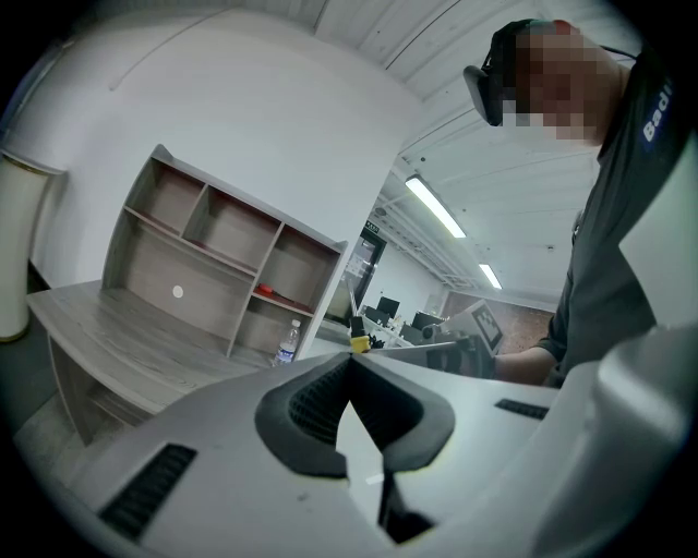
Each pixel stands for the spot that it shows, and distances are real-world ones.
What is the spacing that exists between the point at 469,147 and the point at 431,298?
171.56 inches

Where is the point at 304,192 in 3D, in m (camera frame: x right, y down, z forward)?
(-0.194, -0.374, 0.675)

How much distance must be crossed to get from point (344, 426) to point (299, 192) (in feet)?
3.122

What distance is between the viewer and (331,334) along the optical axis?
3.542 meters

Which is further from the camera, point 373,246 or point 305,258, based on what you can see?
point 373,246

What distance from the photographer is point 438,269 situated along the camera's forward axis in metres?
4.351

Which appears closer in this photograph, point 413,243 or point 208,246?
point 208,246

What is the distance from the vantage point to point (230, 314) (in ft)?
1.947

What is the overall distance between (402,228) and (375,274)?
1.259 metres

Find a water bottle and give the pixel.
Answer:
(287, 340)

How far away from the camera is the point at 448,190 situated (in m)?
1.876

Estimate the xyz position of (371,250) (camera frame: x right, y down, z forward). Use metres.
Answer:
(0.559, -0.631, 3.950)

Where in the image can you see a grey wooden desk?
(119, 338)

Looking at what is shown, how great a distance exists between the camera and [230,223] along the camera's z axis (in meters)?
0.566

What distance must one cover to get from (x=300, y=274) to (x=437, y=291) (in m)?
5.230

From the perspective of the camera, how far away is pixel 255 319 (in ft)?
2.093

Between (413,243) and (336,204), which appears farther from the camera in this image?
(413,243)

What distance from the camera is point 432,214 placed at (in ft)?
7.971

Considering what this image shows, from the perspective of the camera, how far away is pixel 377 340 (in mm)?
3682
